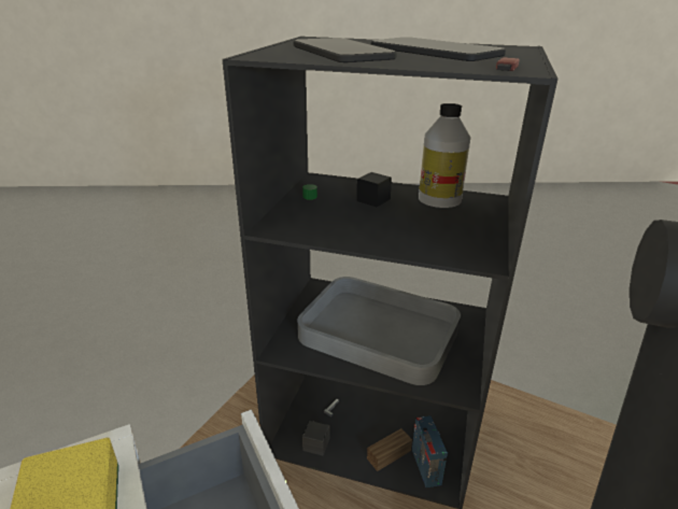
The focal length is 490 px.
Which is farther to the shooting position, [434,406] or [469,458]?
[434,406]

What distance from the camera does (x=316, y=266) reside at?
2745mm

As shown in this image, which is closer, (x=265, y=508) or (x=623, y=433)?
(x=623, y=433)

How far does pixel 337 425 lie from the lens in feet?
3.009

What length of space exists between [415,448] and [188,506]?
0.434 metres

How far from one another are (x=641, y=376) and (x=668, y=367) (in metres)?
0.025

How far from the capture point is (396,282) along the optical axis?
2.608 m

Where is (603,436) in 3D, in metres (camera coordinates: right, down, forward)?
(0.491, 0.338, 0.909)

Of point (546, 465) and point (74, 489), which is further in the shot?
point (546, 465)

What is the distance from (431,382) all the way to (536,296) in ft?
6.549

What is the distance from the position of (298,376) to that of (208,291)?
5.414 ft

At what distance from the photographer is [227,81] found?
54.7 cm

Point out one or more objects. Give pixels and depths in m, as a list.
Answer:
- block [389, 449]: 0.838 m
- box [428, 451]: 0.776 m
- tray [381, 328]: 0.819 m
- bottle [445, 159]: 0.692 m

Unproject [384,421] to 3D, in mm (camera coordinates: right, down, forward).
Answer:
(87, 317, 927)

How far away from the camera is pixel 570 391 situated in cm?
193.6

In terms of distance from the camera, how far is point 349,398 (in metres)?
0.976

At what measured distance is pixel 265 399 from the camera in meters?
0.816

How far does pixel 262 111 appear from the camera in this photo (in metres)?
0.640
